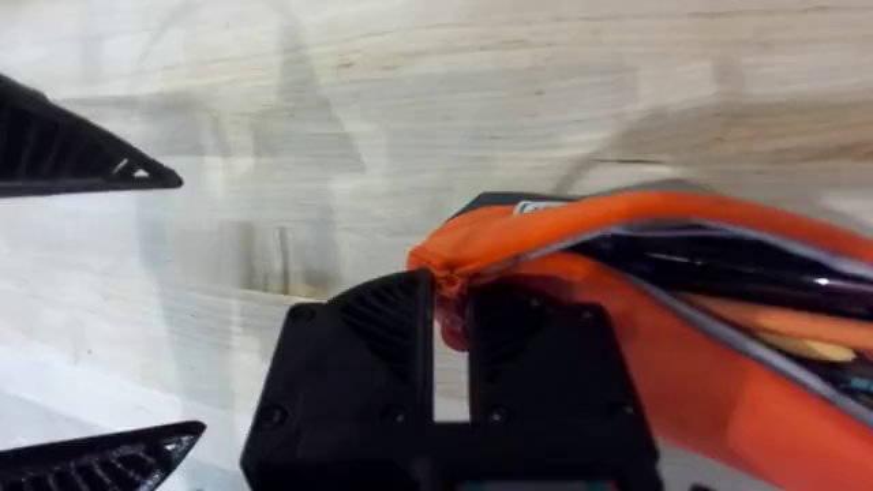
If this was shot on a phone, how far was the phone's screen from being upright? approx. 65 degrees
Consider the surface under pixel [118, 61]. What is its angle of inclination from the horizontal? approx. 0 degrees
